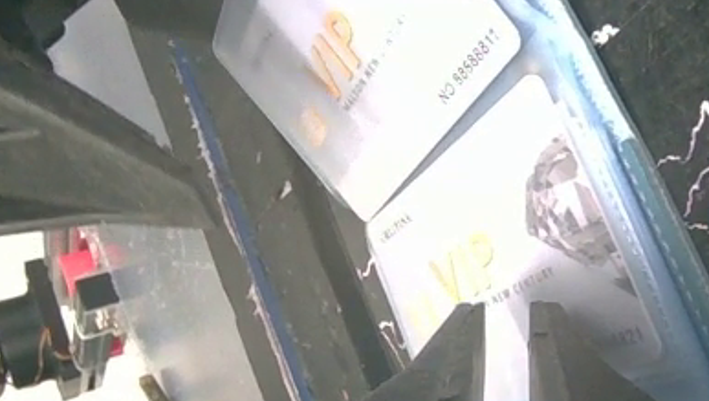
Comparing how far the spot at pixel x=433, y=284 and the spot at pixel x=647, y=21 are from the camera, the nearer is the spot at pixel x=647, y=21.
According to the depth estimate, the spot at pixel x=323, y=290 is 29 centimeters from the camera.
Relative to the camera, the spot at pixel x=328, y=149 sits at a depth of 21 centimeters.
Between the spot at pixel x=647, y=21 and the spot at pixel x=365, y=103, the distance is 8 centimeters.
